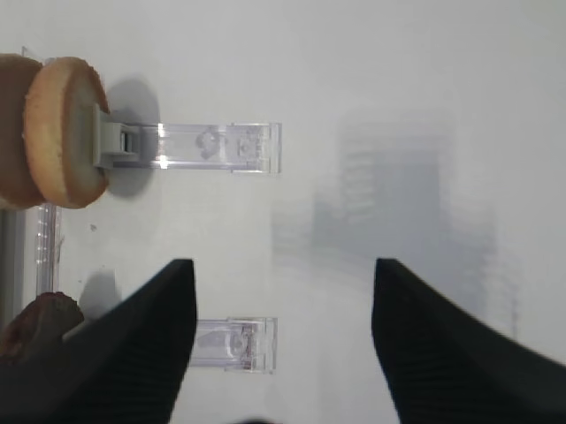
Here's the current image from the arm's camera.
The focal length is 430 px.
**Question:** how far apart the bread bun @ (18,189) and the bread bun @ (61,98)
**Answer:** Straight line: 0.062 m.

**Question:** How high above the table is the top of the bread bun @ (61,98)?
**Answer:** Its top is 0.095 m up.

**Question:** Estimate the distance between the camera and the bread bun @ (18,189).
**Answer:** 0.252 m or so.

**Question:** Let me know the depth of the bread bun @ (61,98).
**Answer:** Roughly 0.234 m from the viewpoint.

